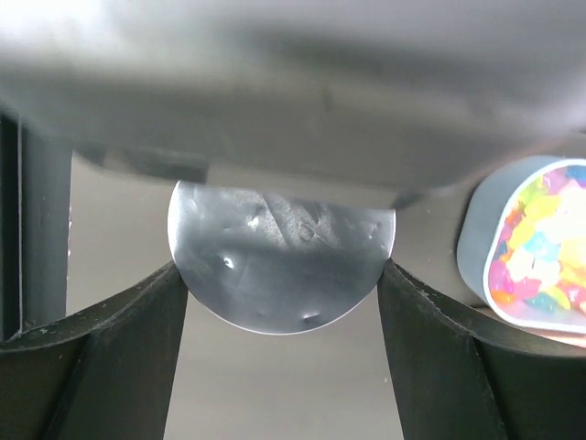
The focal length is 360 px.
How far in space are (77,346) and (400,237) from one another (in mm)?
207

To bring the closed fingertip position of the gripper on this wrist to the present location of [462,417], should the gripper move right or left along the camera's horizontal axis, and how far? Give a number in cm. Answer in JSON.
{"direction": "right", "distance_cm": 4.1}

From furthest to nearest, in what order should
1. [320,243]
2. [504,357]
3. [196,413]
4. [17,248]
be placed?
[196,413], [17,248], [320,243], [504,357]

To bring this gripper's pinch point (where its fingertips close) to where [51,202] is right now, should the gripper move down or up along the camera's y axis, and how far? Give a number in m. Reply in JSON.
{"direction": "up", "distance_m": 0.034}

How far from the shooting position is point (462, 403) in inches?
3.08

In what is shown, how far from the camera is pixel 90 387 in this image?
77 mm

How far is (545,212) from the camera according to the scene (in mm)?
226

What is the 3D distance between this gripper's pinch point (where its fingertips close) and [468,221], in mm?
144

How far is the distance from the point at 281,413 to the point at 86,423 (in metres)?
0.23

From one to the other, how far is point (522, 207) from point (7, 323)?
1.149ft

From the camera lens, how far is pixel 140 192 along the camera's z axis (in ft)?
0.73

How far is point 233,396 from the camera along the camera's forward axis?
0.883 feet

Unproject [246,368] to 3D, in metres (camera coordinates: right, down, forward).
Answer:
(-0.034, 0.107, 0.263)

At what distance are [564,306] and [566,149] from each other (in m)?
0.10

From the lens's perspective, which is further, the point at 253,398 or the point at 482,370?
the point at 253,398

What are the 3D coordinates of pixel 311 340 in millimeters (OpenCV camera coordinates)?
(14, 85, 260)

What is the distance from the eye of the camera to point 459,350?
0.08m

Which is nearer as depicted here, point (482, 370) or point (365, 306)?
point (482, 370)

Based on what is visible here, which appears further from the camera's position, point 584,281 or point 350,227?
point 584,281

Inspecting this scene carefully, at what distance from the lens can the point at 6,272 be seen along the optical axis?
23.6cm

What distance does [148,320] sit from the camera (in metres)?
0.11

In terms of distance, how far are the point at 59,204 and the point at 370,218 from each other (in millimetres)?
214

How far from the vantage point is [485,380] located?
69mm

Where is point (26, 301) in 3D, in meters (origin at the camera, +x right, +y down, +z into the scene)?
(-0.191, 0.056, 0.254)

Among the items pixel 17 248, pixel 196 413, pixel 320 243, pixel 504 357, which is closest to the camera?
pixel 504 357

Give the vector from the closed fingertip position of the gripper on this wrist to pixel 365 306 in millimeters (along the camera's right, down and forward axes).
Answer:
(55, 39, 106)

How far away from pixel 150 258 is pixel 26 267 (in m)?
0.09
